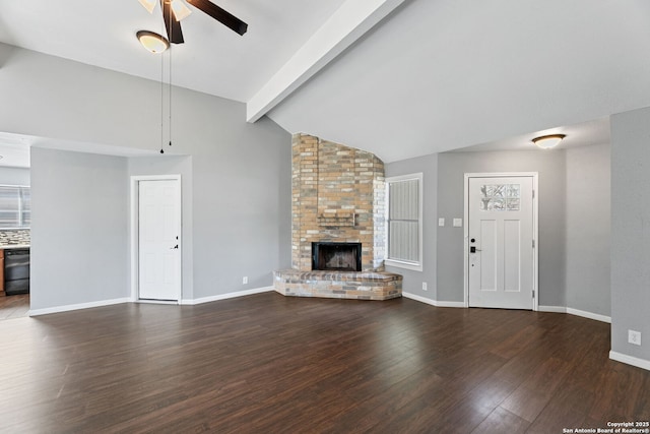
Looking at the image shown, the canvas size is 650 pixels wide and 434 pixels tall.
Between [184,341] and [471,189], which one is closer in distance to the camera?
[184,341]

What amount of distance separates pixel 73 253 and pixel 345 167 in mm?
4539

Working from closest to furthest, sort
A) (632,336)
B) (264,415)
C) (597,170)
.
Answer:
(264,415)
(632,336)
(597,170)

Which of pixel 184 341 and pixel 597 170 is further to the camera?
pixel 597 170

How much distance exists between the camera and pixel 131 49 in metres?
3.32

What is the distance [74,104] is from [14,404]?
3.34 m

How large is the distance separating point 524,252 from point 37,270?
707 centimetres

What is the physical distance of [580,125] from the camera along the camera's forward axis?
302cm

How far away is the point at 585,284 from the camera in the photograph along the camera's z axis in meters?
3.82

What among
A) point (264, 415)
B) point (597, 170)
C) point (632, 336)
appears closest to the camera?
point (264, 415)

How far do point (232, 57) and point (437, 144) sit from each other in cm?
305

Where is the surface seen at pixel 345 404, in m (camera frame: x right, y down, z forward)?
(0.15, 1.39, 2.05)

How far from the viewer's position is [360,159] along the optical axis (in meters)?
5.06

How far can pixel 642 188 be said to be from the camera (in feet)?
8.31

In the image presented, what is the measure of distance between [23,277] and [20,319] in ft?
6.10

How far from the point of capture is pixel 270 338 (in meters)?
3.17

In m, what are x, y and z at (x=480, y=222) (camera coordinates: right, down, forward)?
(2.41, 0.08, 4.27)

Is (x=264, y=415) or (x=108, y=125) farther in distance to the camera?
(x=108, y=125)

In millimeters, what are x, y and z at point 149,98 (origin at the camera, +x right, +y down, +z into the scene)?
(-2567, -1741, 4047)

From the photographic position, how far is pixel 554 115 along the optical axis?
2902 mm

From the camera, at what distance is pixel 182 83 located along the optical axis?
416 centimetres

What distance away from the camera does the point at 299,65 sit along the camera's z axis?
10.9 ft

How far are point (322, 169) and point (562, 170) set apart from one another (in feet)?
12.1
